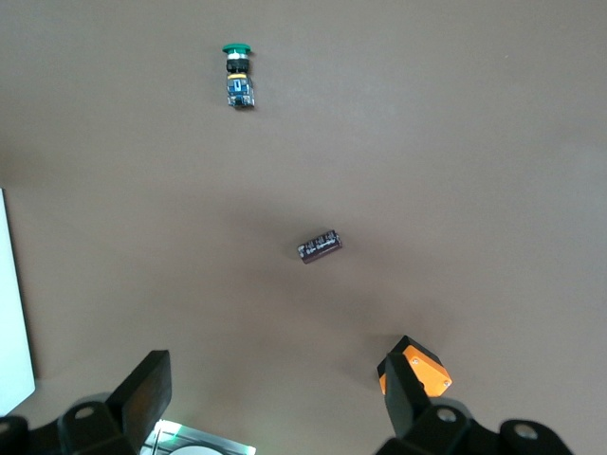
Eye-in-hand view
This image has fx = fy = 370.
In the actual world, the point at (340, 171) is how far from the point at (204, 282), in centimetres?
27.5 centimetres

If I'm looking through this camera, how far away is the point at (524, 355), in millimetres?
588 millimetres

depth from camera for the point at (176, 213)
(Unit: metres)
0.562 metres

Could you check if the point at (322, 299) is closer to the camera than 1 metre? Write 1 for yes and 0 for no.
1

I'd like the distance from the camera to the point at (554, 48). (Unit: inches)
19.3 inches

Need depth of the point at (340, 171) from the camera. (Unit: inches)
21.1 inches

